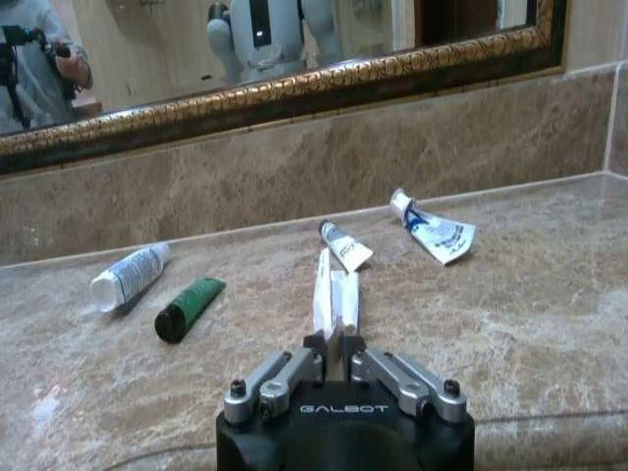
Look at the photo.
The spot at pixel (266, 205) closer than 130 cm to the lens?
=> yes
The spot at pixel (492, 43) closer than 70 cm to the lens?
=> yes
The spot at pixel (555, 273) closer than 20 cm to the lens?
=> no
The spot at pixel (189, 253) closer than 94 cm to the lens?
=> yes
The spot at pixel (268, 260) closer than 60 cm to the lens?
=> yes
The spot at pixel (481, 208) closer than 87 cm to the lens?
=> yes
